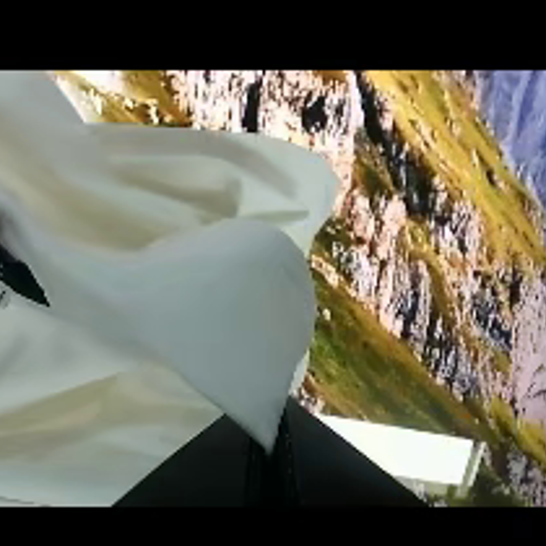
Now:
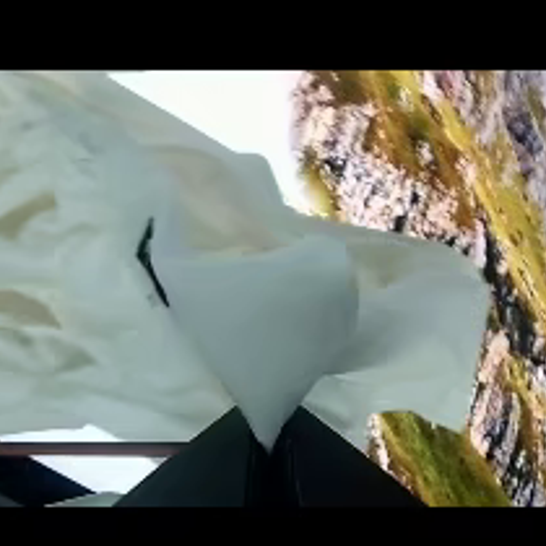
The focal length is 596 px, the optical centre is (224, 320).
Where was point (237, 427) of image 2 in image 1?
on the gripper
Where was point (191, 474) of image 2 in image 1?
on the gripper
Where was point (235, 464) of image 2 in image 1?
on the gripper
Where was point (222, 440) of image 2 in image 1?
on the gripper
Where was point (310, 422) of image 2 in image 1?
on the gripper
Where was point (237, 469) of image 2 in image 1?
on the gripper
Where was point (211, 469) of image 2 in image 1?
on the gripper
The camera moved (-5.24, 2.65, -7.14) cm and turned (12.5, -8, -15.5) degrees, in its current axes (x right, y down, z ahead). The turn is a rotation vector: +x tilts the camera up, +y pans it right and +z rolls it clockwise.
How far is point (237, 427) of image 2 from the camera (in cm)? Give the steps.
Match in image 1: it moves with the camera, so can't triangulate
Depth ~ 13.8 cm
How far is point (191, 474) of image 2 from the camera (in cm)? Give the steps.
Match in image 1: it moves with the camera, so can't triangulate
Depth ~ 11.2 cm
